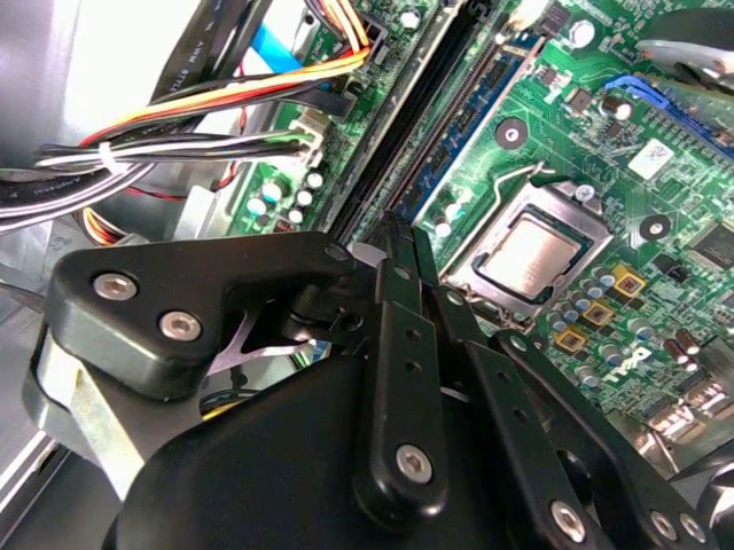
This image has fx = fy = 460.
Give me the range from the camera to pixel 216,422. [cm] 6.7
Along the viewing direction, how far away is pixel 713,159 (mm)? 172
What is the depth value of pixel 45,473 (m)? 0.185
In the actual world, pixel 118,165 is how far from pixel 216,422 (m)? 0.099
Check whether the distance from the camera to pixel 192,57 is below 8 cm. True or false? false
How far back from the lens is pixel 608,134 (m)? 0.169
